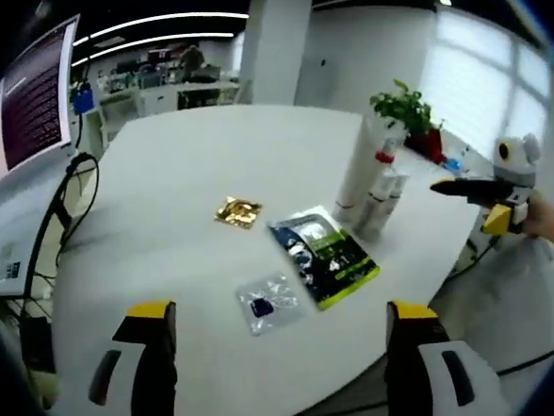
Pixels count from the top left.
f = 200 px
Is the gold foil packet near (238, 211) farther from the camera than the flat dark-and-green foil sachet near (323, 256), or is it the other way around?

the gold foil packet

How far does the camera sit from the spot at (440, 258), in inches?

~11.5 inches

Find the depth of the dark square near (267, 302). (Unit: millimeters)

~216 millimeters

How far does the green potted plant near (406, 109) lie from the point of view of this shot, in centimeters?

~76.4 centimeters

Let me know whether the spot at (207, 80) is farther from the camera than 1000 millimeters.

yes

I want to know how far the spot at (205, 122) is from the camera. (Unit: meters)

~0.725 meters

